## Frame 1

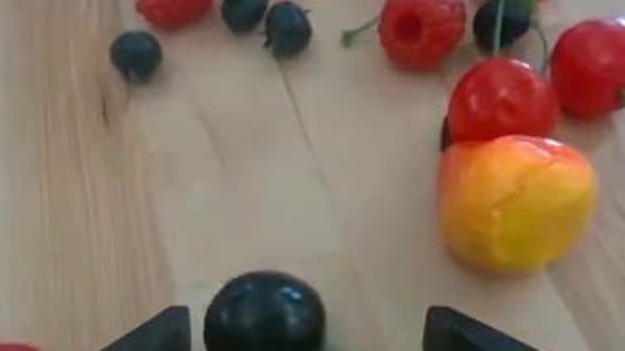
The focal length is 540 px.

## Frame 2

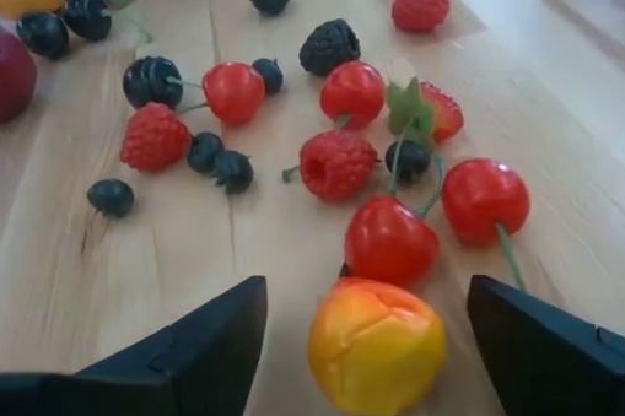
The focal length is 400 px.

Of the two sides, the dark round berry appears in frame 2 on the left.
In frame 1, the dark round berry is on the left.
